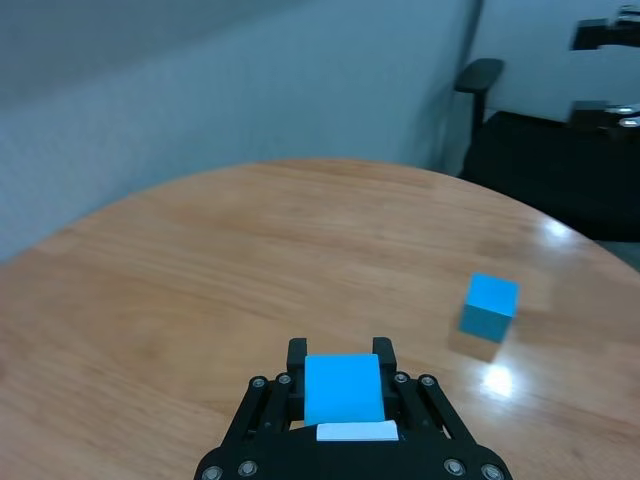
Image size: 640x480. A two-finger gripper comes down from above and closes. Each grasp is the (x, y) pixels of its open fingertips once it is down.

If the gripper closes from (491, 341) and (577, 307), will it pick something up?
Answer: No

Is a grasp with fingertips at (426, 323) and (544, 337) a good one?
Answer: Yes

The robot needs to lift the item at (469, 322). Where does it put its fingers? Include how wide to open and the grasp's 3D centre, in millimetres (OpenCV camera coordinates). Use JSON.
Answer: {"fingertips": [[447, 303], [524, 326]], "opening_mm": 51, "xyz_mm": [117, 49, 270]}

